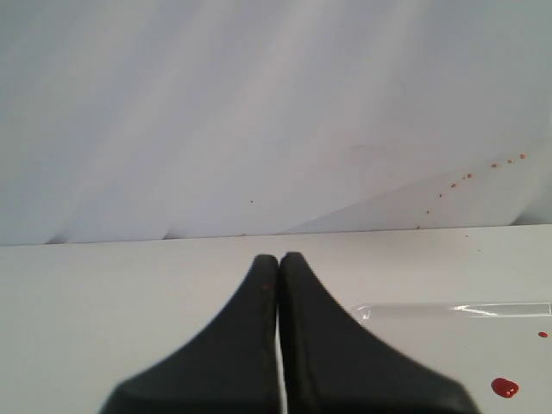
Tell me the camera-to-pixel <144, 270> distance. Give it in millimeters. 626
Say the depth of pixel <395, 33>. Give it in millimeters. 601
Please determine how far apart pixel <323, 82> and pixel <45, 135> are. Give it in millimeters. 422
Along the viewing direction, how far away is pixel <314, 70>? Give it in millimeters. 620
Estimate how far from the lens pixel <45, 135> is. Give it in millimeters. 639
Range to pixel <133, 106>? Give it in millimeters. 627
